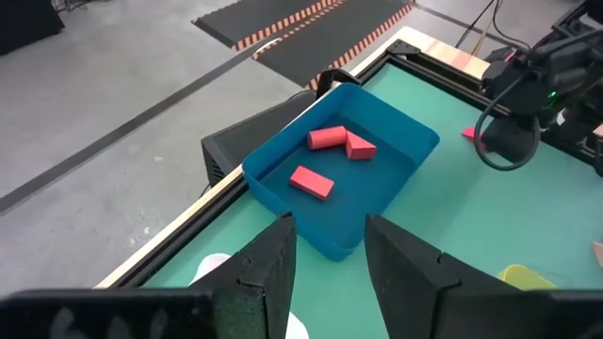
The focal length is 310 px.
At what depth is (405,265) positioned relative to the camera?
2.86 inches

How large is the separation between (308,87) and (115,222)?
1.220 meters

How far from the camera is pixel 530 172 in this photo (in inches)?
20.26

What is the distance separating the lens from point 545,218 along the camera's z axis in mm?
463

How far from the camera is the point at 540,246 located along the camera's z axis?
17.15 inches

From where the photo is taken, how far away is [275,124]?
99.2 centimetres

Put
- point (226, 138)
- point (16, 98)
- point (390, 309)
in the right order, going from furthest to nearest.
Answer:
point (16, 98), point (226, 138), point (390, 309)

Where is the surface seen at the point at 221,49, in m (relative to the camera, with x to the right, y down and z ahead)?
(-0.535, -0.800, 1.977)

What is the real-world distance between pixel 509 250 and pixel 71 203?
61.04 inches

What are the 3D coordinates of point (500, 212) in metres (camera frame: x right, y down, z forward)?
(0.302, 0.062, 0.465)

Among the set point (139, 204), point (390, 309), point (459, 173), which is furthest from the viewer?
point (139, 204)

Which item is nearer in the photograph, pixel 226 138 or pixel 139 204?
pixel 226 138

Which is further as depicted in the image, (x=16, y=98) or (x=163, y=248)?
(x=16, y=98)

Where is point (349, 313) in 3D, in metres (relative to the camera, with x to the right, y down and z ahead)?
(0.053, 0.167, 0.361)

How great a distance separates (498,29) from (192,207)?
9.382 ft

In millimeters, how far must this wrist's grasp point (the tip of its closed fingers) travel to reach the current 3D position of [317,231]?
261

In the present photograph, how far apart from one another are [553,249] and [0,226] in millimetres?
1767

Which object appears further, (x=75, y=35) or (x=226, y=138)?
(x=75, y=35)

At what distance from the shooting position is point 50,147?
1.456 meters

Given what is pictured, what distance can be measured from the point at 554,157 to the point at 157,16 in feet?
8.004

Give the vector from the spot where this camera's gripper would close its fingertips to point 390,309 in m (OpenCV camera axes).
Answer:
(0.013, 0.018, -0.028)

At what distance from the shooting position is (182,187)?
4.510 ft

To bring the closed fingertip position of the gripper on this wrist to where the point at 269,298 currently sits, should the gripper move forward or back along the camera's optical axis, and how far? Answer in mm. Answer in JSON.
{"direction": "back", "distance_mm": 48}

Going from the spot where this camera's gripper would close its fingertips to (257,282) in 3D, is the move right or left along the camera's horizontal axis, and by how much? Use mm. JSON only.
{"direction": "left", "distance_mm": 19}

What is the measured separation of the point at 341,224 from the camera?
1.412ft

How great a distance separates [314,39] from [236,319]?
7.483 ft

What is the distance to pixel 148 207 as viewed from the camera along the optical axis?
1.308m
